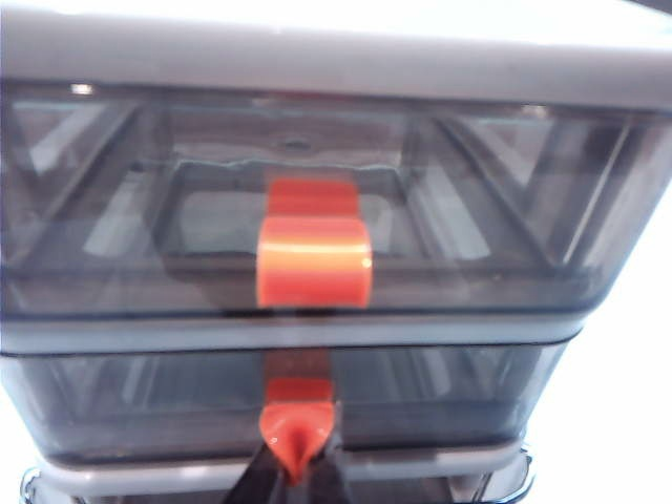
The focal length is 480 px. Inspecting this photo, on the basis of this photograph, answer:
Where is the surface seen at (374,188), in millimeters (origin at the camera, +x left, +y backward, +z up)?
(-5, -81, 11)

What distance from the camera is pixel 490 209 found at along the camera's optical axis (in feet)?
0.284

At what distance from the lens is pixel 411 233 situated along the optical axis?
0.289ft

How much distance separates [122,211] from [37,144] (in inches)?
0.60

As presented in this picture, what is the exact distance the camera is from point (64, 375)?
4.02 inches

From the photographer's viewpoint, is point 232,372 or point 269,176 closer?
point 269,176

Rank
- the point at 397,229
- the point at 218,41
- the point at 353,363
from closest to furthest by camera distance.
the point at 218,41
the point at 397,229
the point at 353,363

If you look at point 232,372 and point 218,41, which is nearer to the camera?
point 218,41

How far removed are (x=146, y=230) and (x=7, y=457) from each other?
14.5 cm

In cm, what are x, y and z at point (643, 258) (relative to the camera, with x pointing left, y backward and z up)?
(-19.7, -31.7, -0.4)

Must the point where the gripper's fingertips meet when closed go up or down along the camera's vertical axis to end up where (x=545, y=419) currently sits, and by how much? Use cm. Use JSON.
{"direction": "down", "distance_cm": 3.3}

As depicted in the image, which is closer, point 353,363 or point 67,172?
point 67,172

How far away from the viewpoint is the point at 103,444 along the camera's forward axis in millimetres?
115

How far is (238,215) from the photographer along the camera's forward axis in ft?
0.267

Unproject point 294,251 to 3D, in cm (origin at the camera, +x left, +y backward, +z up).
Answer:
(0.7, -6.9, 0.0)

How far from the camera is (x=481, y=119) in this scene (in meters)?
0.074

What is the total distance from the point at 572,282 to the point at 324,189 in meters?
0.056

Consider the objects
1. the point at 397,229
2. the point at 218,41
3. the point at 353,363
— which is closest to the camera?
the point at 218,41

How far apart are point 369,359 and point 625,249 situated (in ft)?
0.190

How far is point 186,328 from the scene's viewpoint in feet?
0.310

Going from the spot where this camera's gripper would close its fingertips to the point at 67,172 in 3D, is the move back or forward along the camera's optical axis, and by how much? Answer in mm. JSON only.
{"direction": "back", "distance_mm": 20}

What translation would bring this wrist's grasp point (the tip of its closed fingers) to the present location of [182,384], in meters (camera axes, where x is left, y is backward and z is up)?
(0.027, -0.013, 0.008)

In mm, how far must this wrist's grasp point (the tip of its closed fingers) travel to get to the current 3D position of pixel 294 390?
14

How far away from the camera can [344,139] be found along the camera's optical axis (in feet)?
0.245

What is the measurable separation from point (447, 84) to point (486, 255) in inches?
1.45

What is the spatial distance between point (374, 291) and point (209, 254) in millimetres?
33

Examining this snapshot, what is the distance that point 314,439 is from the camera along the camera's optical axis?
90 millimetres
